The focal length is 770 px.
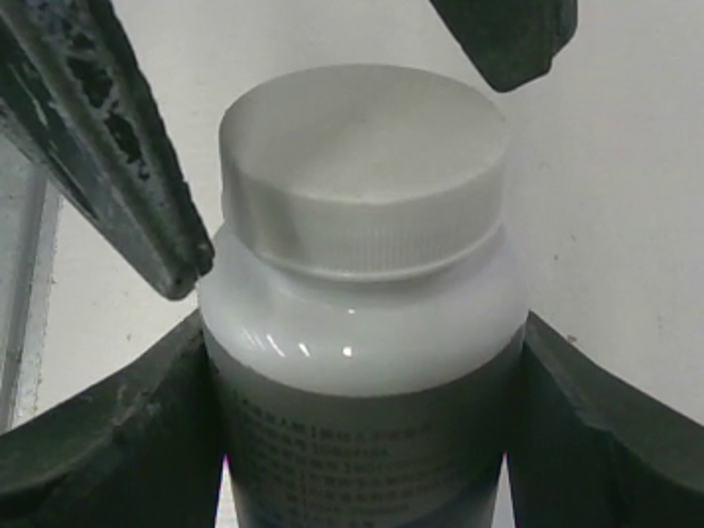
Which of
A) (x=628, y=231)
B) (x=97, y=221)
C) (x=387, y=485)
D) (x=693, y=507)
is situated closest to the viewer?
(x=693, y=507)

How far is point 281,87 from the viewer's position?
0.11m

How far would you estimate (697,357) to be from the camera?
305 mm

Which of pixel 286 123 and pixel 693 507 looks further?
pixel 286 123

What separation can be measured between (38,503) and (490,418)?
0.07m

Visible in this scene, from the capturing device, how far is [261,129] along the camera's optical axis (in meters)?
0.10

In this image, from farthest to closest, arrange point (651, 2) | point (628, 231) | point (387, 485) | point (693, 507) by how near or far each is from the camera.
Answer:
point (651, 2)
point (628, 231)
point (387, 485)
point (693, 507)

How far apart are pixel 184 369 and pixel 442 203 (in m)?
0.04

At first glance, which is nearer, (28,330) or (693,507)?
(693,507)

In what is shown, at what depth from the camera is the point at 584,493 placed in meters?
0.09

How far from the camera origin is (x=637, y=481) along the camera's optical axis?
72mm

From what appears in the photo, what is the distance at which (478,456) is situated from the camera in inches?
4.65

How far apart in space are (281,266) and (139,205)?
0.02 m

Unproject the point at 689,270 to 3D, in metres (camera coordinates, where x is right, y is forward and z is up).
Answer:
(0.141, 0.315, -0.003)

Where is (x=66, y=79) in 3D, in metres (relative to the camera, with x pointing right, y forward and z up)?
(-0.025, 0.068, 0.016)

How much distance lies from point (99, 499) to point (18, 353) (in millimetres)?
303

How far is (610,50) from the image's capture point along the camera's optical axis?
0.35 m

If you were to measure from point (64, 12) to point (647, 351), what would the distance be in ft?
0.95

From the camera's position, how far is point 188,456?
0.360ft

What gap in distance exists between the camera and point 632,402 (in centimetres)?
9.6

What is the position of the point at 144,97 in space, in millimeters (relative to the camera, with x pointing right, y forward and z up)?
(-20, 73, 16)

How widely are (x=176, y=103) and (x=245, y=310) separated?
11.40 inches

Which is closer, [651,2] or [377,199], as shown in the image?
[377,199]
